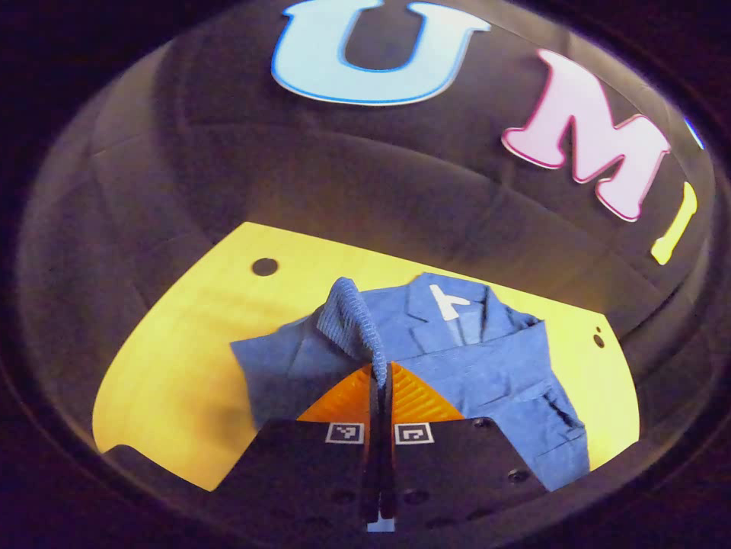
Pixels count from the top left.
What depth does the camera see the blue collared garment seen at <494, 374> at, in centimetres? 32.6 cm
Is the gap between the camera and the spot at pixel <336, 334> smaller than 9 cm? no
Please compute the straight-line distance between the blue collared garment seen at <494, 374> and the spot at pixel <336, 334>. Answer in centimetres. 30.7 cm
